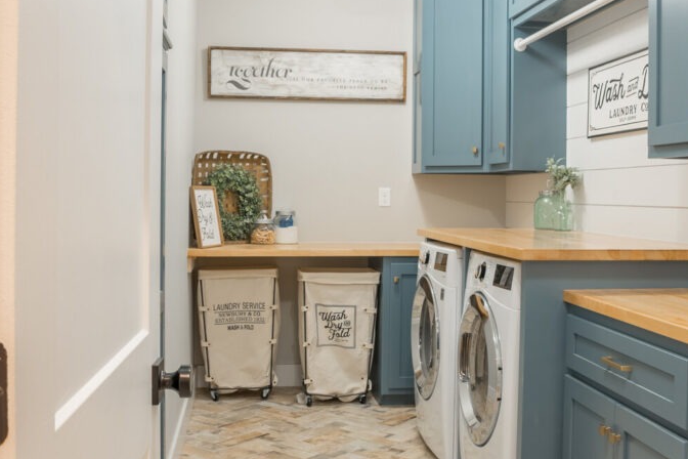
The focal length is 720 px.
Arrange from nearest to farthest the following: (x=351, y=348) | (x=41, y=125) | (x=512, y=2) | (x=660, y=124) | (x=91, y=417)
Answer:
(x=41, y=125) → (x=91, y=417) → (x=660, y=124) → (x=512, y=2) → (x=351, y=348)

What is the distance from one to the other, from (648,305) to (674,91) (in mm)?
656

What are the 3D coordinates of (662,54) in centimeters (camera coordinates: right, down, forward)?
(98, -54, 214)

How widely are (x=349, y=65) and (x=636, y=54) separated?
6.62 ft

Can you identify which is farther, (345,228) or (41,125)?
(345,228)

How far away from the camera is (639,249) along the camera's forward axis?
2270 millimetres

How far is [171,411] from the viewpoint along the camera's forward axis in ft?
9.88

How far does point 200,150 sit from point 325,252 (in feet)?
3.52

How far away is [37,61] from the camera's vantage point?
0.60 m

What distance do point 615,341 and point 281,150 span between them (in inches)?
112

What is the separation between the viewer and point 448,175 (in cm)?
452

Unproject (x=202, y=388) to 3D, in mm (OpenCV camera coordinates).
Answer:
(-830, 932, 4297)

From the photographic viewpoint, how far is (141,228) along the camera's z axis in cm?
107

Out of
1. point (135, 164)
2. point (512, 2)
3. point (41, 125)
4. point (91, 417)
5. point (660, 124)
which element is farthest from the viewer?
point (512, 2)

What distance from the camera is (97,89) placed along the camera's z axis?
0.81 metres

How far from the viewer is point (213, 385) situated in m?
4.07

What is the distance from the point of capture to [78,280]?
2.46ft

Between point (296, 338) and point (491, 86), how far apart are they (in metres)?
1.93

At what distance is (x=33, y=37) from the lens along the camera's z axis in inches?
23.1

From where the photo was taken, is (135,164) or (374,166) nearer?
(135,164)

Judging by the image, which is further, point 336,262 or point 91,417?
point 336,262

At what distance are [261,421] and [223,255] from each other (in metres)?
0.88

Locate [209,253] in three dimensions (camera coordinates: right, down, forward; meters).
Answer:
(-0.71, 0.12, 3.82)
